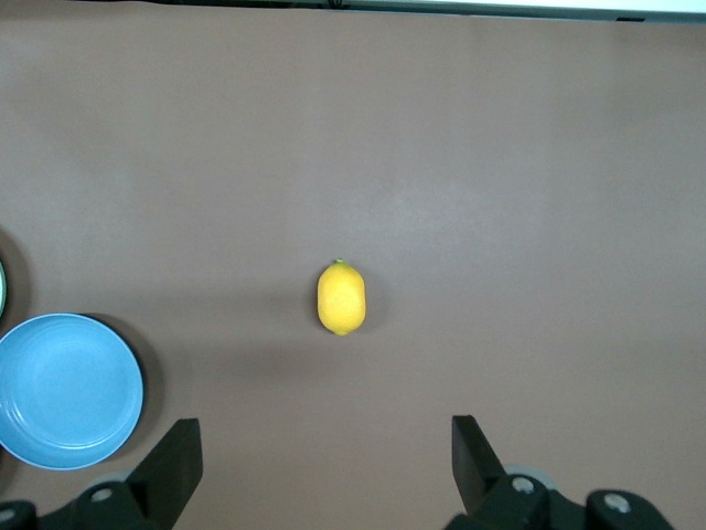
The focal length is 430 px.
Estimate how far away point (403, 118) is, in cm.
54.9
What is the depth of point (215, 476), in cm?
56.0
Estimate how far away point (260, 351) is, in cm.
55.6
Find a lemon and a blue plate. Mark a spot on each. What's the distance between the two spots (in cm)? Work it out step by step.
Lemon: at (341, 297), depth ~ 50.2 cm
Blue plate: at (66, 389), depth ~ 54.0 cm
Difference across the image ~ 37.3 cm
Depth difference = 54.0 - 50.2 = 3.8 cm
Straight-line distance = sqrt(difference across the image**2 + depth difference**2) = sqrt(37.3**2 + 3.8**2) = 37.5 cm
